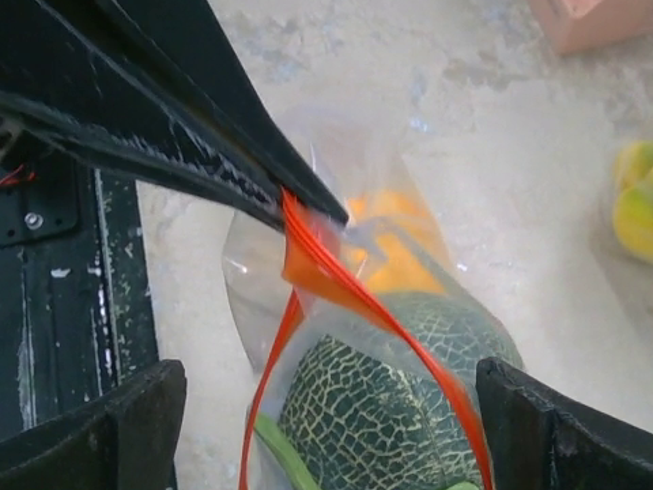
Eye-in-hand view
> How far ahead of the fingertips, along the approach axis, is the basket at (582, 11)? Round it. Tell me briefly.
38 centimetres more.
> Q: how far are the fingertips from the round grey-green netted melon at (373, 429)? Round it. Tell me briefly.
Distance is 5 centimetres.
> The basket at (582, 11) sits on which side of the fingers, left or right? Tell me briefly.
The basket at (582, 11)? right.
